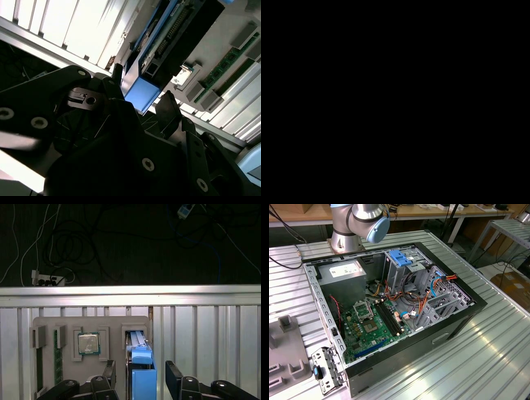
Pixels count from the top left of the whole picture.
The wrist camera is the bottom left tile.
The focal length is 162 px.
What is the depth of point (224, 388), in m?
0.101
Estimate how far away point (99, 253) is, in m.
1.096
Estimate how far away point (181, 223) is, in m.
1.098
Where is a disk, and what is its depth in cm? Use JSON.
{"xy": [142, 383], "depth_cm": 13.2}
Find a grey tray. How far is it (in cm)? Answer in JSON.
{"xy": [106, 323], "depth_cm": 28.1}
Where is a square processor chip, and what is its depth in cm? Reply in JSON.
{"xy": [88, 344], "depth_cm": 27.0}
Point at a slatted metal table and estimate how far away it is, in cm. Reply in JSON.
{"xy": [212, 338], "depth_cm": 29.1}
